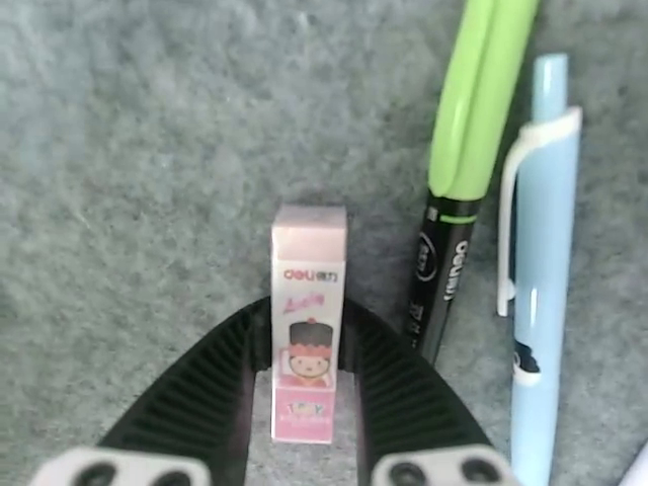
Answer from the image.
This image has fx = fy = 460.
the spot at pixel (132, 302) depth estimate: 13.0 cm
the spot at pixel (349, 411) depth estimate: 14.6 cm
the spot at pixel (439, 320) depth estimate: 11.9 cm
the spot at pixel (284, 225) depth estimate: 10.1 cm
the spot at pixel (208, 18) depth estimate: 9.5 cm
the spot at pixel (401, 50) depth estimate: 9.4 cm
